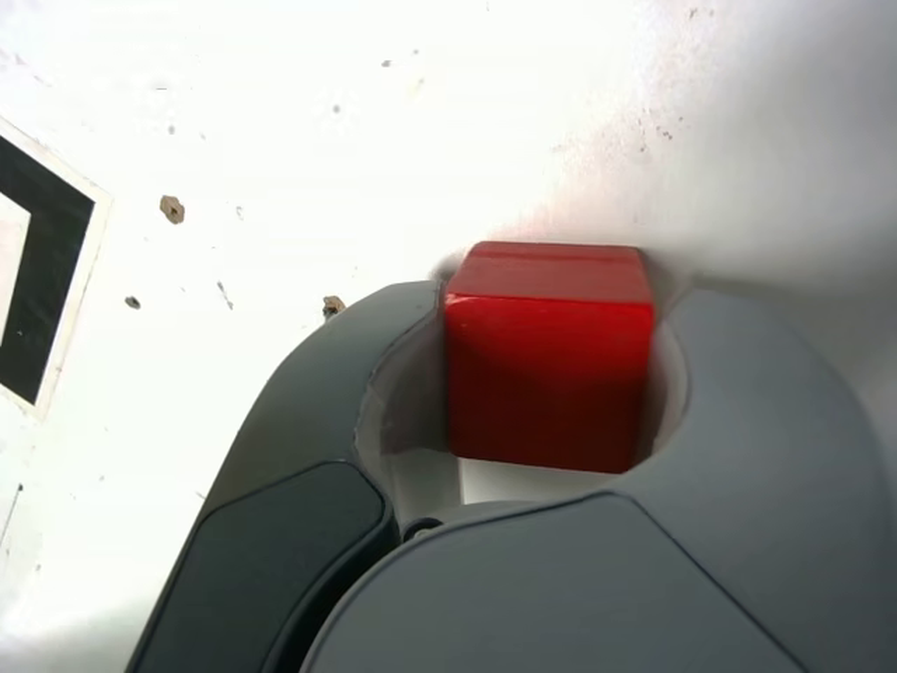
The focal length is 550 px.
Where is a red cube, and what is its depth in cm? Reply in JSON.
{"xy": [547, 358], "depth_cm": 10.7}
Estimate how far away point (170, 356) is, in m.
0.18
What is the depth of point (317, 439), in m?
0.08
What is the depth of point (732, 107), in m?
0.12
